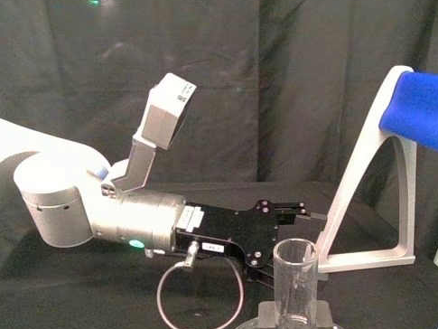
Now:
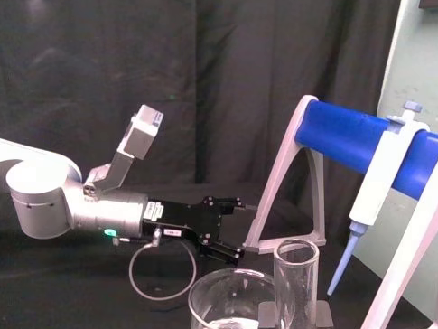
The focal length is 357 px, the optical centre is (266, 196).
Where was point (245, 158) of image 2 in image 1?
[314, 153]
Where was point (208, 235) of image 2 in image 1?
[258, 253]
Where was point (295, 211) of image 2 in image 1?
[376, 218]
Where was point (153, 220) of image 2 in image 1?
[189, 231]
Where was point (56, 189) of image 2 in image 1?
[70, 188]
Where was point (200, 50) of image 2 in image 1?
[264, 27]
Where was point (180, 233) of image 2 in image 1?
[222, 249]
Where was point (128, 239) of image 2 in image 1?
[163, 252]
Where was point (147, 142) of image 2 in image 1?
[170, 124]
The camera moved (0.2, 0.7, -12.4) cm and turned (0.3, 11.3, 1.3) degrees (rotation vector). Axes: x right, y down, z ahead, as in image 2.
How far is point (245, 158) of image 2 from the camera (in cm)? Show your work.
Match in image 1: (314, 153)
Lens distortion: small
Without the rotation = (314, 153) rotated by (-0.3, -11.3, -1.3) degrees = (242, 155)
Disparity in x = 242 − 245 = -3 px, too small to triangulate
Estimated depth ≈ 94.6 cm
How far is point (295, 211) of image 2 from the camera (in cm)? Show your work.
Match in image 1: (376, 218)
Lens distortion: small
Without the rotation = (376, 218) rotated by (-0.3, -11.3, -1.3) degrees = (303, 217)
Disparity in x = 303 − 295 = 8 px, too small to triangulate
Estimated depth ≈ 84.4 cm
